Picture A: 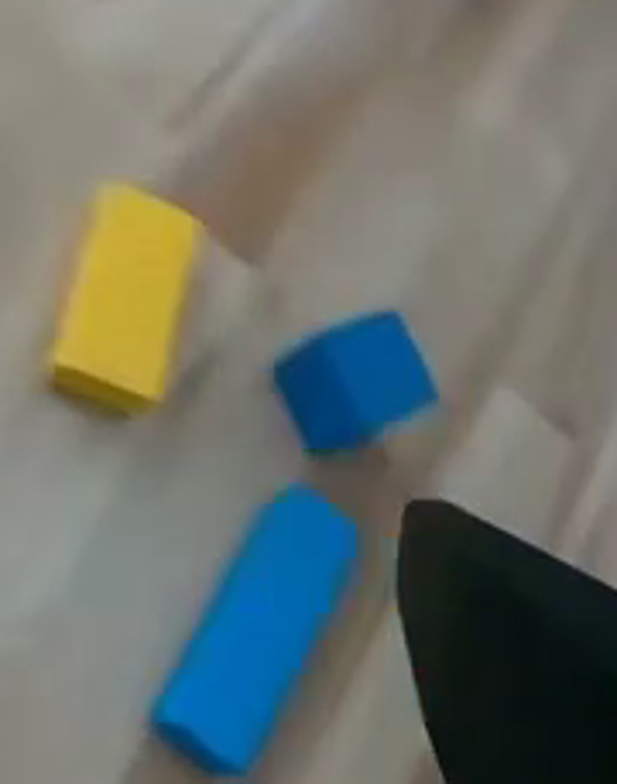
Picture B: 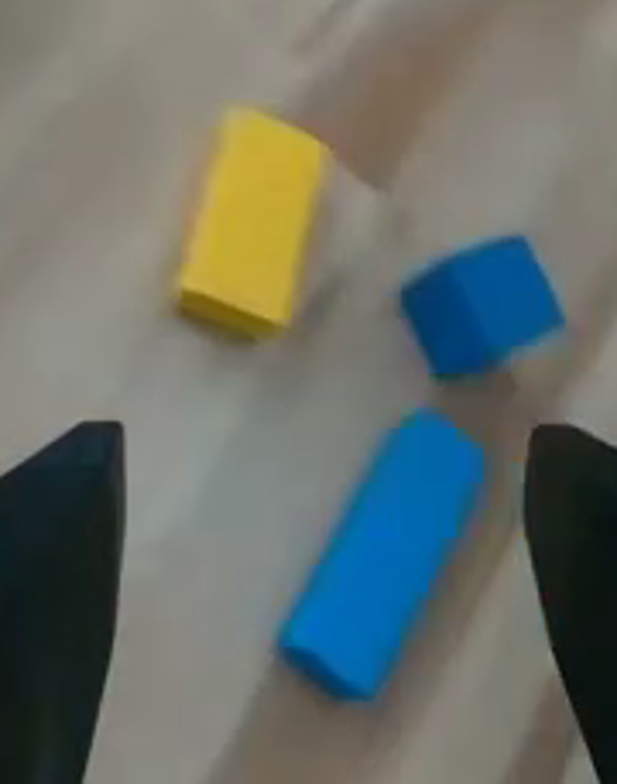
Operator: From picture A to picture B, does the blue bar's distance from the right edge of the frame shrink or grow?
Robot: Shrink
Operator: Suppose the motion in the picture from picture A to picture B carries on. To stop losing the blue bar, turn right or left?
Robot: Right
